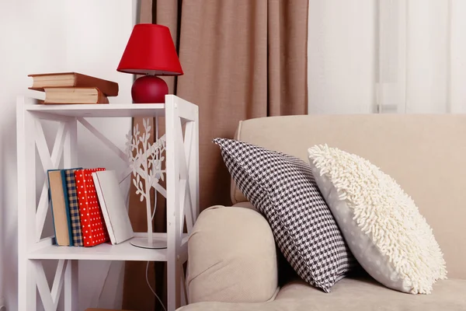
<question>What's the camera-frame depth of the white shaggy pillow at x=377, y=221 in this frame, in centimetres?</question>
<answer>169.9 centimetres</answer>
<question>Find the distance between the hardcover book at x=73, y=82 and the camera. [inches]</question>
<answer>78.8 inches</answer>
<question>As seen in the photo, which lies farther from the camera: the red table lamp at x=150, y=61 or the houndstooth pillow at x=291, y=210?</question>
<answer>the red table lamp</answer>
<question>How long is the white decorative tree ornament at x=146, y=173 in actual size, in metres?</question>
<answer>0.365 metres</answer>
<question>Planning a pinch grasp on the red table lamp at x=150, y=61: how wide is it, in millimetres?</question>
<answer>214 millimetres</answer>
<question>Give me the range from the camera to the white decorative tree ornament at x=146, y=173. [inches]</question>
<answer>82.7 inches</answer>
